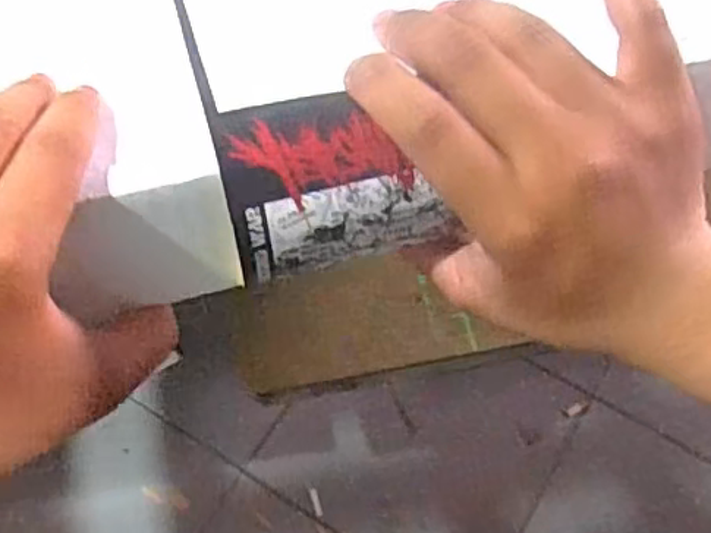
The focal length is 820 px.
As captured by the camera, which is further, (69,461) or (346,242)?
(69,461)

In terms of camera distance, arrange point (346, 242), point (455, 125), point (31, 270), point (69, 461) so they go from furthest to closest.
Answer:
point (69, 461), point (346, 242), point (455, 125), point (31, 270)

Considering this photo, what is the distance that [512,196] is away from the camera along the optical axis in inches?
8.58

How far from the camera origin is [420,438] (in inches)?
50.39

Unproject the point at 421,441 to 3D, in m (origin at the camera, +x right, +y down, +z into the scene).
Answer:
(0.103, 0.274, 1.278)

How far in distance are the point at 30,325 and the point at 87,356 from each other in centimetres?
2.7

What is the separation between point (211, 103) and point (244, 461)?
1084 mm

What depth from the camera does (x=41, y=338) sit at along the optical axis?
0.205m

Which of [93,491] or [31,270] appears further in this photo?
[93,491]

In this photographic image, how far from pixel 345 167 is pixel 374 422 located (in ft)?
3.580

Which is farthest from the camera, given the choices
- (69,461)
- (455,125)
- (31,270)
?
(69,461)

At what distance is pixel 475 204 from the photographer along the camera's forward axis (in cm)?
22.0

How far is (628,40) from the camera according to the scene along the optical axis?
0.229 meters

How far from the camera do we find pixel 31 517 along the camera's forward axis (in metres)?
1.185

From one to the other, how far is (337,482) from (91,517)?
1.223ft

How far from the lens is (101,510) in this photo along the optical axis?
1.210 metres

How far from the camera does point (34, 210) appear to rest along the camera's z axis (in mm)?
196

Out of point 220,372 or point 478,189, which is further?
point 220,372

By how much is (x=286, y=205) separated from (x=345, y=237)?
0.076 feet

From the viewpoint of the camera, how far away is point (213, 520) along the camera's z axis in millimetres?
1227

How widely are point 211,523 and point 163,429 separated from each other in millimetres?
159

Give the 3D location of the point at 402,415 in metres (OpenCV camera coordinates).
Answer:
(0.074, 0.234, 1.287)

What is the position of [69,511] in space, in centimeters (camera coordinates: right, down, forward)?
(-42.4, 36.4, 120.1)
